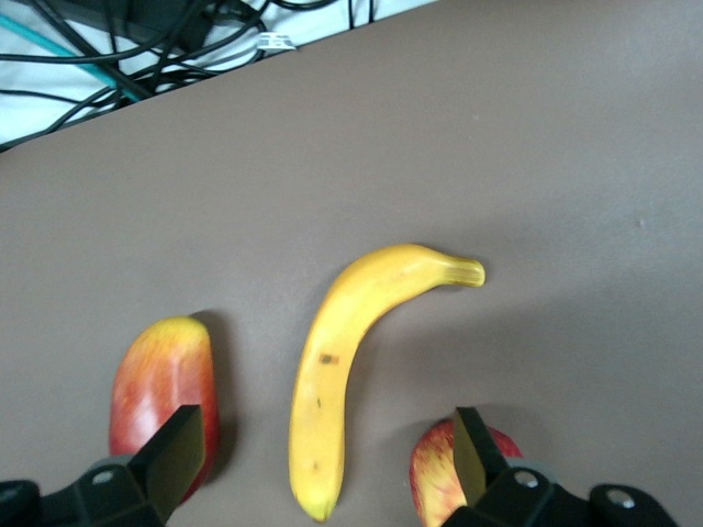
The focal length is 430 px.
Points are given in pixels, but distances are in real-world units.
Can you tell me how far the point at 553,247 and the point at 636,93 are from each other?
0.12 m

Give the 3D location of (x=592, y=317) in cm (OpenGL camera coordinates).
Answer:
(15.5, -3.2, -27.6)

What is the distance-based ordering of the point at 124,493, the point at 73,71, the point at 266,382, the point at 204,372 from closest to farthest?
the point at 124,493 → the point at 204,372 → the point at 266,382 → the point at 73,71

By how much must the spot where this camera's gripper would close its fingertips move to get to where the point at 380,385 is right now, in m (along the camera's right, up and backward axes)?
(0.028, -0.017, -0.124)

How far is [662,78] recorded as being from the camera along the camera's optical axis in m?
0.28

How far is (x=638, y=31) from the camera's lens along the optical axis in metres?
0.28

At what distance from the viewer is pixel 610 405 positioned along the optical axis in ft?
0.89

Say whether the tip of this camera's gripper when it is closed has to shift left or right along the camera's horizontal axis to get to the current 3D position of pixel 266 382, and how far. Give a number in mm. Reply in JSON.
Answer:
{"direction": "left", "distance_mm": 51}

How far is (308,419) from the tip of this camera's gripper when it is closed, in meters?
0.09

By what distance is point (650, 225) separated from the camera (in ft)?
0.90

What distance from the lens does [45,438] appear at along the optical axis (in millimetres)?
310

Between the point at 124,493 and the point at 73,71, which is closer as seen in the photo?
the point at 124,493

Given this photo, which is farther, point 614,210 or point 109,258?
point 109,258

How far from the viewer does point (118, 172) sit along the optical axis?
317 mm

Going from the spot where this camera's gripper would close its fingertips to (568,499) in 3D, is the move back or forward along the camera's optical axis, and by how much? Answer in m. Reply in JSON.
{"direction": "back", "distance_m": 0.061}

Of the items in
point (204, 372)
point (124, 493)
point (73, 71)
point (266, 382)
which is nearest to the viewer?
point (124, 493)

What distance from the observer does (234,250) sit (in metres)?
0.30

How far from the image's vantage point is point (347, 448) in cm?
28.8

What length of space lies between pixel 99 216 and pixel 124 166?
42 mm

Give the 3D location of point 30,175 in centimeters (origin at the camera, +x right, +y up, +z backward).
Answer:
(-24.9, 7.2, -32.4)

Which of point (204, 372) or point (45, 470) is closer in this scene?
point (204, 372)

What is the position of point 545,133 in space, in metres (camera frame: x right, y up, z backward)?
(0.129, 0.091, -0.286)

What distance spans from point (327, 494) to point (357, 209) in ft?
0.60

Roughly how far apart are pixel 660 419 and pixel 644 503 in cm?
22.2

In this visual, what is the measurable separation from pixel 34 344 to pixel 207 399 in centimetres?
15.6

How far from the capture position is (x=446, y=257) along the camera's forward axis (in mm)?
263

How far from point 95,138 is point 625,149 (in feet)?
1.24
